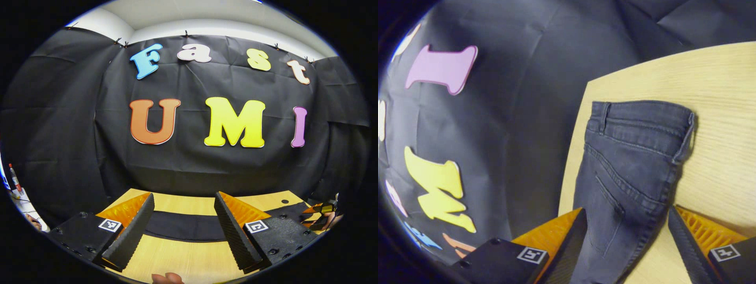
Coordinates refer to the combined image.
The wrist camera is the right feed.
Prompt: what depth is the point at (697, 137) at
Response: 0.106 meters

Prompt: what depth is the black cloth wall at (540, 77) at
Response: 0.505 meters

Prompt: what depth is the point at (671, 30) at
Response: 0.465 meters

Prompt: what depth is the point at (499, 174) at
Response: 0.524 meters

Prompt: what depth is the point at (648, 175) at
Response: 0.141 meters

